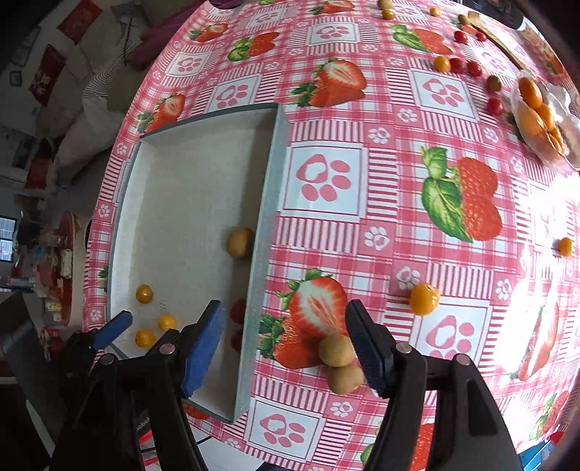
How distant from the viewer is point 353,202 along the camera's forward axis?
170 millimetres

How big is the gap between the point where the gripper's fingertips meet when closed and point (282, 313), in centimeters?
5.4

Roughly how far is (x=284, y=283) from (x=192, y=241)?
0.105 metres

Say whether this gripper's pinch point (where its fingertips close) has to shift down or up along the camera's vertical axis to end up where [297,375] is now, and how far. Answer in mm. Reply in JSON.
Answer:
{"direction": "down", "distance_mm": 73}

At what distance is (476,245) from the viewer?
0.131 metres

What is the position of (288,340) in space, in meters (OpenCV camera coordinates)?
(0.003, 0.078, 0.175)

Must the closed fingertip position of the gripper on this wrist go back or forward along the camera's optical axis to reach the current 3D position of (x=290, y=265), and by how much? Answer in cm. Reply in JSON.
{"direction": "forward", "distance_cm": 5.2}

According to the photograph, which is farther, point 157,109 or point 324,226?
point 157,109

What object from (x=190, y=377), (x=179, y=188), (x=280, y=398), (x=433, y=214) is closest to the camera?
(x=190, y=377)

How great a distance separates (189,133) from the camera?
22.2cm

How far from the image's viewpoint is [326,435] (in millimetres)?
151

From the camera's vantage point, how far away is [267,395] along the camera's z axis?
6.89 inches

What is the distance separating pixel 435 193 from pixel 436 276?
6.6 centimetres

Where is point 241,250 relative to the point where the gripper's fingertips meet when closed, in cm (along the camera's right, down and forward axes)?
(-3.4, -3.4, 4.0)

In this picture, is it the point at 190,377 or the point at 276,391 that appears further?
the point at 276,391

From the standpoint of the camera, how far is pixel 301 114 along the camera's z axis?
0.640 feet

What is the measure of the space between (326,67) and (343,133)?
104 millimetres

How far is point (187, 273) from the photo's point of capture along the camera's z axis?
0.211 m

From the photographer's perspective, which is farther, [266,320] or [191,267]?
[191,267]

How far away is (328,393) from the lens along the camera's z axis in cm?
15.8

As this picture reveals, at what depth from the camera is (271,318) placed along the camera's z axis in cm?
18.2

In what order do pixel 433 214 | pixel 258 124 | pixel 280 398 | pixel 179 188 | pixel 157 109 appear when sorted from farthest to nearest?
1. pixel 157 109
2. pixel 179 188
3. pixel 258 124
4. pixel 280 398
5. pixel 433 214

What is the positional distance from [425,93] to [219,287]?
285 millimetres

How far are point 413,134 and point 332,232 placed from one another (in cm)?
11.8

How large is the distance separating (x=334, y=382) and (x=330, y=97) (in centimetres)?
25.4

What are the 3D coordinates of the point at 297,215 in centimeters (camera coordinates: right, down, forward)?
(1.0, -2.6, 18.3)

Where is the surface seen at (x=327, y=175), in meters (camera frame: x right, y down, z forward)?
(0.036, -0.060, 0.179)
